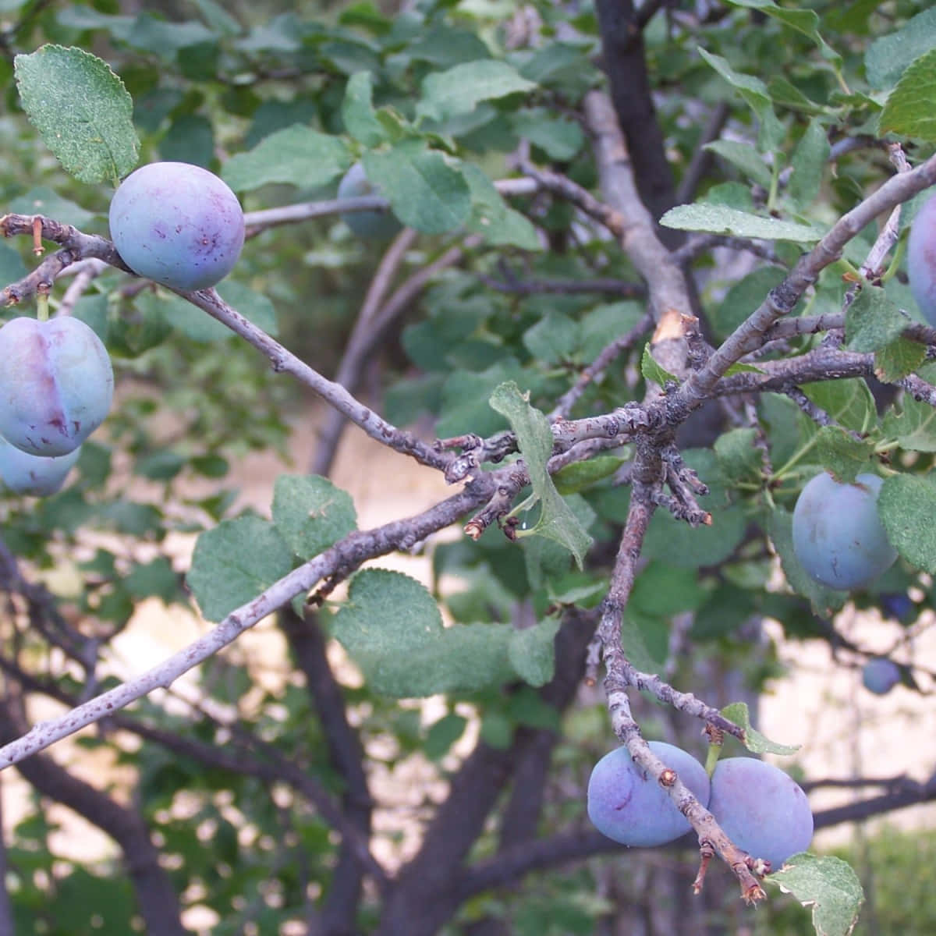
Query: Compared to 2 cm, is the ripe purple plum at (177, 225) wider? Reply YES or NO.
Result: YES.
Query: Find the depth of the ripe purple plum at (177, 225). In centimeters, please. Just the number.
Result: 36.6
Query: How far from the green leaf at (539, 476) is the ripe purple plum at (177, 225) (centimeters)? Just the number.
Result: 10.6
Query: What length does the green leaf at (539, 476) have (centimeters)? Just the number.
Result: 4.8
